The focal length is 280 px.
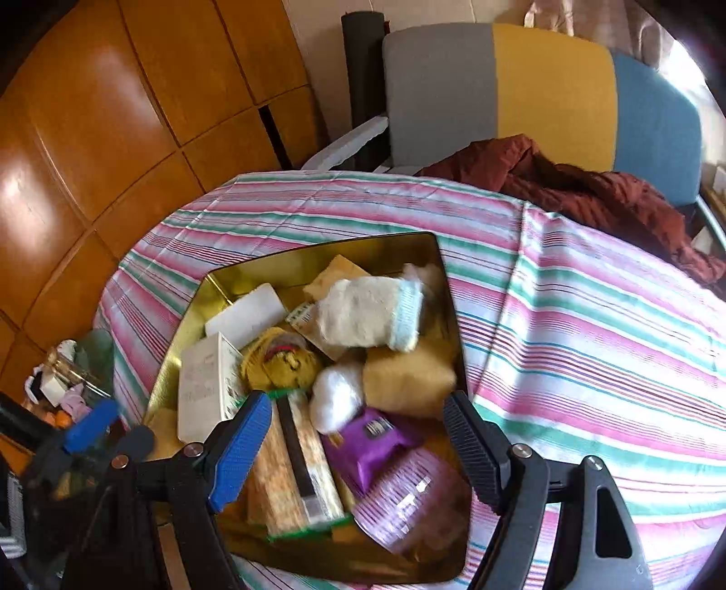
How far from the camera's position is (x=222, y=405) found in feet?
0.601

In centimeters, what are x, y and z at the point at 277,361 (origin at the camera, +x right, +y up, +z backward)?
(-5.9, -3.3, -20.0)

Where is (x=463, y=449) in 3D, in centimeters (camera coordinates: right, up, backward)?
(3.8, -4.7, -8.6)

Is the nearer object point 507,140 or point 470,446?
point 470,446

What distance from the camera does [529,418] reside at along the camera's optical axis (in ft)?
0.585

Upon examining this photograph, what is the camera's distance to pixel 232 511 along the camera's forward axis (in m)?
0.176

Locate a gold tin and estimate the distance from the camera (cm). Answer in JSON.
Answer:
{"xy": [318, 250], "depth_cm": 28.2}

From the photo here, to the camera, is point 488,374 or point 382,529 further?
point 488,374

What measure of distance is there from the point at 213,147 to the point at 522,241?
998 mm

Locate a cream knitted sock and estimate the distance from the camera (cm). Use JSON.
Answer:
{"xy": [368, 313], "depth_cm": 18.6}

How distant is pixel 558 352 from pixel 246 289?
34.8 centimetres

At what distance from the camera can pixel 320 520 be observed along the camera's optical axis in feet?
0.490

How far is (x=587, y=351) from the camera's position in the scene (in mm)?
191

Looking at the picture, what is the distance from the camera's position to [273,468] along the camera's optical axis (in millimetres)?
171

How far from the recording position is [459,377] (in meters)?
0.169

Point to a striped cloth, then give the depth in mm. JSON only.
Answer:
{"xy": [567, 318], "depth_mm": 215}

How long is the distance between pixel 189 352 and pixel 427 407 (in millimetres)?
214

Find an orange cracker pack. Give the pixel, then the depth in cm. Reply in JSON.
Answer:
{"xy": [295, 472], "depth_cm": 16.7}

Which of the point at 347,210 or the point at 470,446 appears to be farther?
the point at 347,210

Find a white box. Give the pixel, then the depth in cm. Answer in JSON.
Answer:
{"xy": [204, 381], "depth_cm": 20.1}

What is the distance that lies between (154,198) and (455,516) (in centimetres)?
100.3

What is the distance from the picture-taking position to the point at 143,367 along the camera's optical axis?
1.026 ft

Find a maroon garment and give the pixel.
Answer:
(590, 191)
